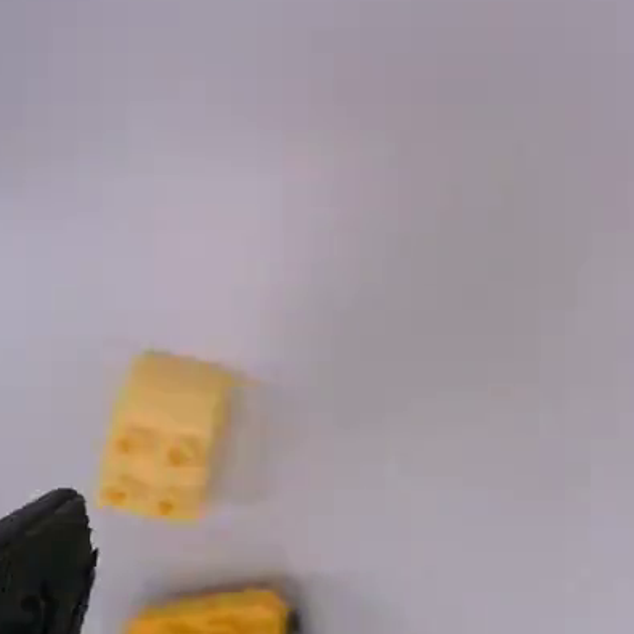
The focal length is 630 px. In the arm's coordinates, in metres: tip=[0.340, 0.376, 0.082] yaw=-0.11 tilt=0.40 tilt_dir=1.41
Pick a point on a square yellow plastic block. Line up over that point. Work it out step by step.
Square yellow plastic block: pixel (172, 400)
Going straight down, the gripper lands at: (385, 376)
Offset right in the picture ≈ -0.065 m
Offset up in the picture ≈ -0.003 m
Picture right, in the arm's axes = (cos(yaw), sin(yaw)) = (cos(-0.11), sin(-0.11)) = (0.994, -0.110)
Picture up, in the arm's axes = (-sin(yaw), cos(yaw)) = (0.110, 0.994)
Move = offset right × picture right + offset up × picture up = -0.065 × (0.994, -0.110) + (-0.003) × (0.110, 0.994) = (-0.065, 0.004) m
Target = tip + move = (0.340, 0.376) + (-0.065, 0.004) = (0.275, 0.380) m
Length of the move = √((-0.065)² + 0.004²) = 0.065 m
Lined up before the move (within 0.02 m)? 0.065 ≥ 0.02, so no
